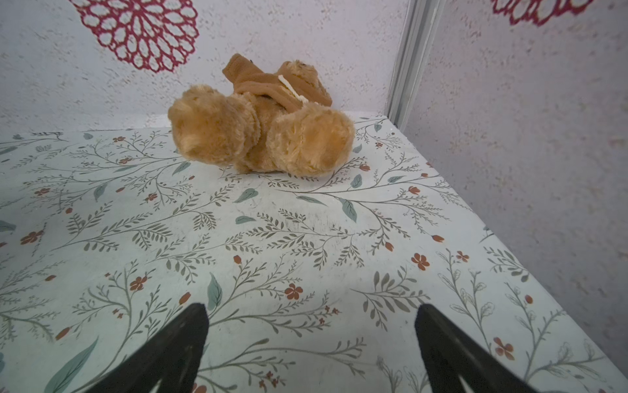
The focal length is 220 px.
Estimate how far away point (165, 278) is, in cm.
20.3
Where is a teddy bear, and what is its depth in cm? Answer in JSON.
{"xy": [262, 130], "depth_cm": 26.8}
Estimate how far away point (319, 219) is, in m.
0.262
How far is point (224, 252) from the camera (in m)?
0.225
